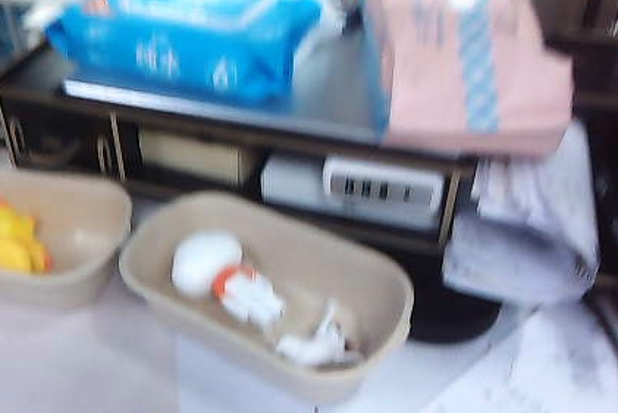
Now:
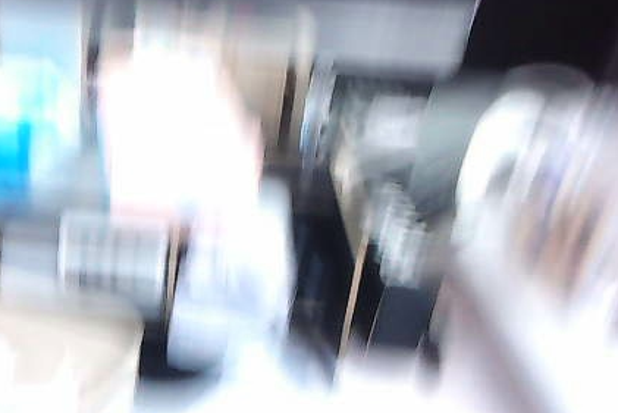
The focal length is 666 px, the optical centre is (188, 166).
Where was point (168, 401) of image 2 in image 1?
[436, 346]
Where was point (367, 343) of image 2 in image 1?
out of view
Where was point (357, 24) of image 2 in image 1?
out of view
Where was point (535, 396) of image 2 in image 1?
out of view
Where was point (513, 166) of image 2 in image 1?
out of view
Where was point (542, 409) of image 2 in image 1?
out of view
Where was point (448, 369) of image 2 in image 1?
out of view
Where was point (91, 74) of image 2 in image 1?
out of view
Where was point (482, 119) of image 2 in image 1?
out of view
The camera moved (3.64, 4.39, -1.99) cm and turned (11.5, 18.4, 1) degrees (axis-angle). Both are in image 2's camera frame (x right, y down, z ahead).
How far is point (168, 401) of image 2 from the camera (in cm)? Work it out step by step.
Same point in image 1: (436, 346)
Lens distortion: small
Without the rotation = (436, 346) rotated by (-11.5, -18.4, -1) degrees = (225, 480)
Shift in y = 480 - 401 = 79 px
Pixels from centre = 480 - 166 = 314 px
Depth = (focal length * move down - pixels from centre * move ahead) / shift = (666 * 4.39 - 314 * (-1.99)) / 79 = (2923.74 - (-624.86)) / 79 = 3548.6 / 79 = 44.9 cm
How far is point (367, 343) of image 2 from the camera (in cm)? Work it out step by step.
Same point in image 1: out of view, so can't triangulate
Estimated depth ≈ 51.1 cm
